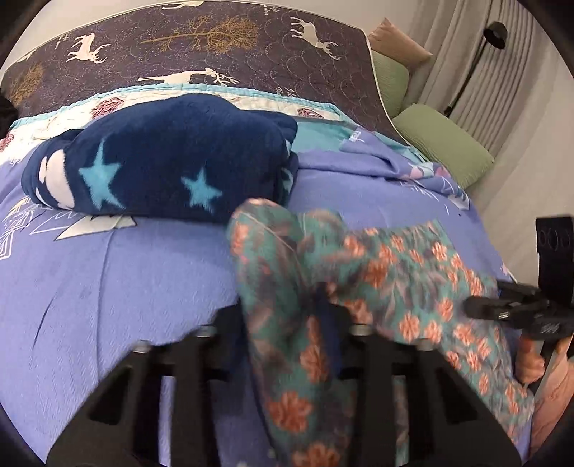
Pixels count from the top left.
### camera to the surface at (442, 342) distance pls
The camera is separated from the surface at (442, 342) by 112 millimetres.

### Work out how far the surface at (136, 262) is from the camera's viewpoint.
The surface at (136, 262) appears at a camera distance of 115 millimetres.

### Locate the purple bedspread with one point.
(136, 272)

